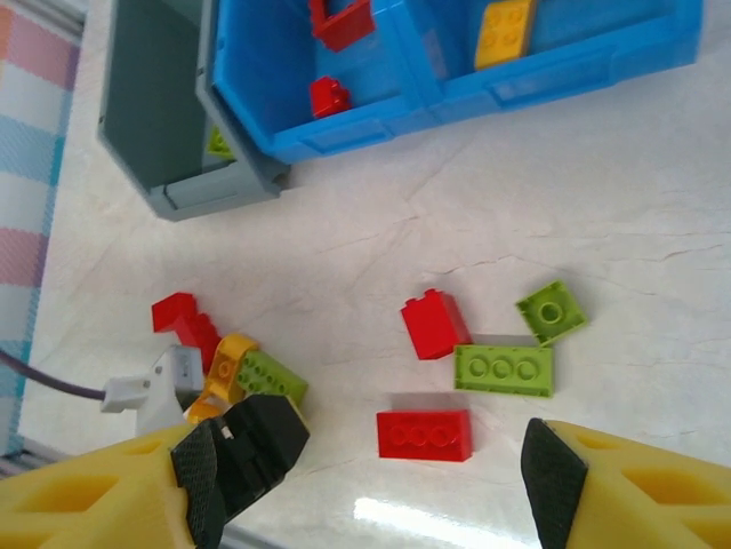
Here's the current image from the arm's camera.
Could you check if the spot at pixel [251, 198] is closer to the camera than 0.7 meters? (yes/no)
yes
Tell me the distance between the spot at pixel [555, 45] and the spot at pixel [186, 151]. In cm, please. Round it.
37 centimeters
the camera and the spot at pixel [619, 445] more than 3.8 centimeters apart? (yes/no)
yes
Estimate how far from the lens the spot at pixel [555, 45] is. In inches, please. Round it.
13 inches
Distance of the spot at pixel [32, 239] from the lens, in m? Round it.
0.73 meters
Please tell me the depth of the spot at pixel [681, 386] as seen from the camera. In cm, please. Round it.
25 centimeters
